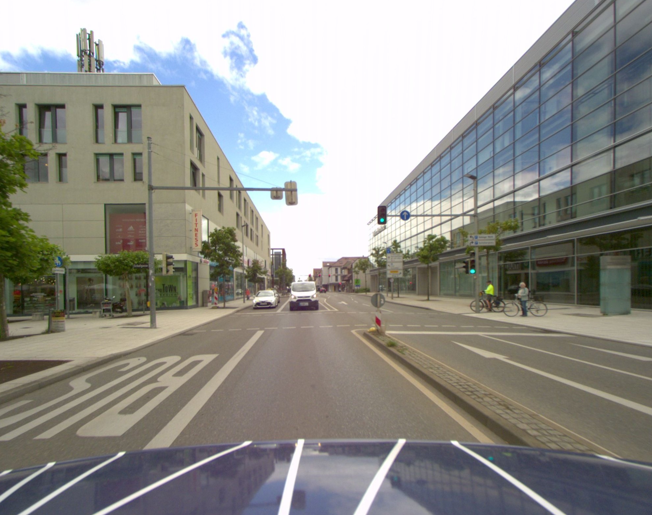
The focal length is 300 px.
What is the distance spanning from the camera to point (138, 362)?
263 inches

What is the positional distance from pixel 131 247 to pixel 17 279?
18661mm

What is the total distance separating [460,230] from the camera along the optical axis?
71.5ft

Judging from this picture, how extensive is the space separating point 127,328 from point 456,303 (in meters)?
23.6

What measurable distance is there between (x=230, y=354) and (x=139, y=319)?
1141cm

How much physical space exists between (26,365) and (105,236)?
18064 mm

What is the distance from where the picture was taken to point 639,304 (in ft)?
51.7

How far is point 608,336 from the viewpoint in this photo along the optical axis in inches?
400

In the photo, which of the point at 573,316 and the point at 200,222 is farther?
the point at 200,222

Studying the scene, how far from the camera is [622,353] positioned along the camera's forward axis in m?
8.07

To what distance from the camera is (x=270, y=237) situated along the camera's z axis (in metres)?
79.2

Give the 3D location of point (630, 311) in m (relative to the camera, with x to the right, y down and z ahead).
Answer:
(15.16, 2.80, 16.17)

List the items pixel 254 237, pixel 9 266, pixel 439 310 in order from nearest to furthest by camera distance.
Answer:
pixel 9 266 → pixel 439 310 → pixel 254 237

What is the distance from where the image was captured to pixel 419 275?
144ft

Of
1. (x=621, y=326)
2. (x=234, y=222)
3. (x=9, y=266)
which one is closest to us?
(x=9, y=266)

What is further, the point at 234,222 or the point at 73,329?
the point at 234,222

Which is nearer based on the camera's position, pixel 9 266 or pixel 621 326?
pixel 9 266

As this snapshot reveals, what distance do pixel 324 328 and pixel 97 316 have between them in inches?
583

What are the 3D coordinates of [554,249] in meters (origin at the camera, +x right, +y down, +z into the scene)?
(37.24, -0.92, 53.18)

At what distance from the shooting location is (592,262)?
1720 inches

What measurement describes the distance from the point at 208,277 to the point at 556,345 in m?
24.2

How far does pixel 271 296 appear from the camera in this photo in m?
23.3

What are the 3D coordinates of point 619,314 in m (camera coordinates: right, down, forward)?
(13.37, 2.72, 14.74)
